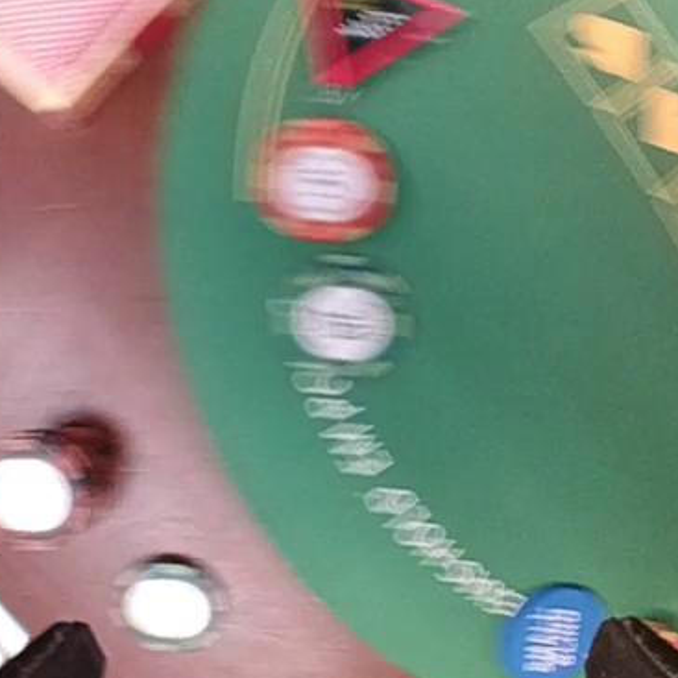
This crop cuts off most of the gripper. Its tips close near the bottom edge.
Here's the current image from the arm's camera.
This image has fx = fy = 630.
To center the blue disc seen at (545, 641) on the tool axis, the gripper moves 3.4 inches to the right and 5.0 inches down.
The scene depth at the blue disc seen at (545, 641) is 9.2 inches.
